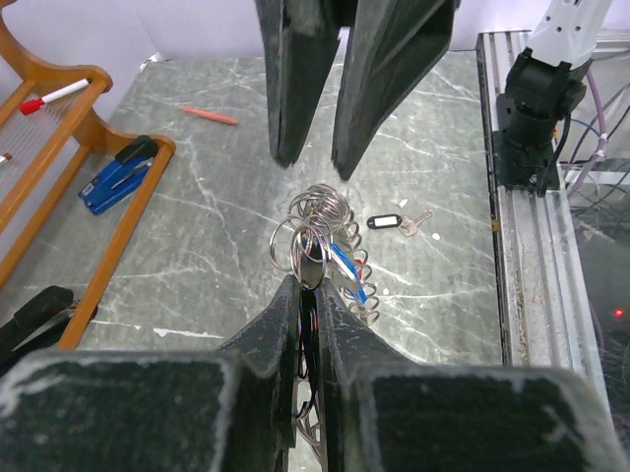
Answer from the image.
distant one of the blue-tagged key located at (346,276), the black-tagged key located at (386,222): the black-tagged key
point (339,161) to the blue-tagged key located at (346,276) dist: 4.3 cm
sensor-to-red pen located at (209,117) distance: 72.5 cm
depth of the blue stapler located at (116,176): 62.0 cm
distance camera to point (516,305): 45.9 cm
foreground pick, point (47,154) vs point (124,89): point (47,154)
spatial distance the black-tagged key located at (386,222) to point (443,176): 12.2 cm
